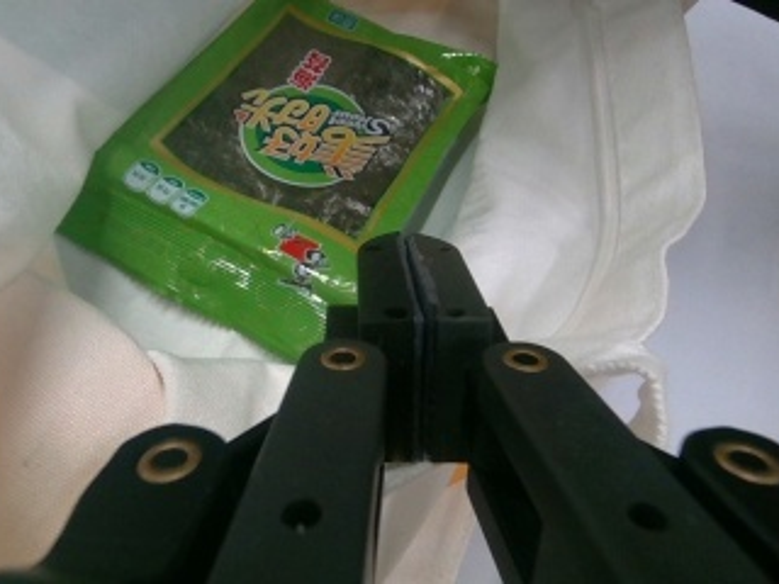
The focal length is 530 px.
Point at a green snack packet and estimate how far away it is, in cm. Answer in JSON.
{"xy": [278, 161], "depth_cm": 19.4}
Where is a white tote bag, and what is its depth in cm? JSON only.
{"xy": [25, 358], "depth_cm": 12.5}
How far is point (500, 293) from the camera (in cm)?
16.2
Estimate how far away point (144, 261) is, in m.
0.178
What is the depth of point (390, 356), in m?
0.085
